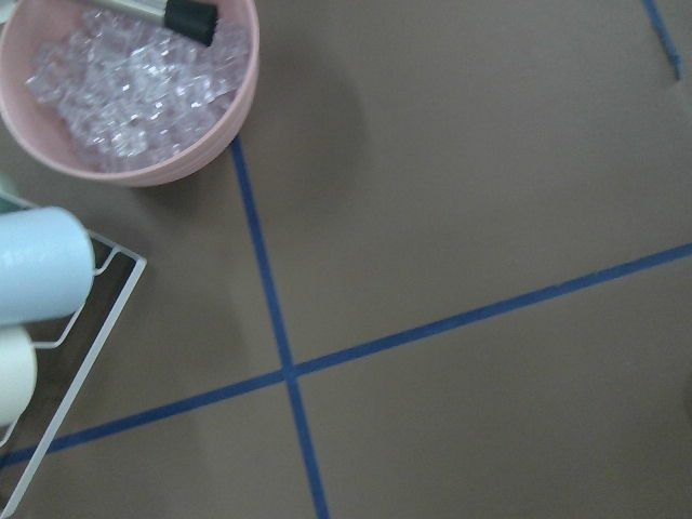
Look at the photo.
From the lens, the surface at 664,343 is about 16.2in away.
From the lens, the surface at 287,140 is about 17.9in away.
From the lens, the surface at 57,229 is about 13.2in away.
